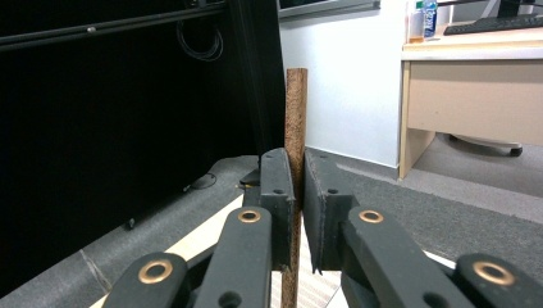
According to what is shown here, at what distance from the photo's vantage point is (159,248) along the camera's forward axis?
53.84 inches

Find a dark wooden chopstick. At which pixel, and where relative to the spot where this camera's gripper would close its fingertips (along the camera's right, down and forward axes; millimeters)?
(295, 109), offset (0, -24, -13)

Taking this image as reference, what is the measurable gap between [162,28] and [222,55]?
13.33 inches

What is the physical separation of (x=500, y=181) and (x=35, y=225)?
2193 millimetres

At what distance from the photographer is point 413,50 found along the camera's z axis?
4.060ft

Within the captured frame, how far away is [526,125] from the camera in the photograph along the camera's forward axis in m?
1.09

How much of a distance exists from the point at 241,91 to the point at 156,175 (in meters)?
0.68

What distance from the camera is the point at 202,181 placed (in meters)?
1.87

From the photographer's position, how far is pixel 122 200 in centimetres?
143.0

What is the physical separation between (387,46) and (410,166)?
0.71m

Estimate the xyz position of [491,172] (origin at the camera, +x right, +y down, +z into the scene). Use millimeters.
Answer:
(1190, 96, 1484)

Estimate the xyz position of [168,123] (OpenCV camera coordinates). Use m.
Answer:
(-0.557, -0.169, 1.518)

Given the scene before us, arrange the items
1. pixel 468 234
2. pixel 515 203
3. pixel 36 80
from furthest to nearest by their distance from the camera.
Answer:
1. pixel 515 203
2. pixel 468 234
3. pixel 36 80

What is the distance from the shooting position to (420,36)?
1260mm

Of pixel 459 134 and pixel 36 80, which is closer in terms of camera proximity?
pixel 36 80

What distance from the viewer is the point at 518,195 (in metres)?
1.31

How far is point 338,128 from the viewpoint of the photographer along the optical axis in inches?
68.36

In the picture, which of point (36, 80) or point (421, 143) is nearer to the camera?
point (36, 80)
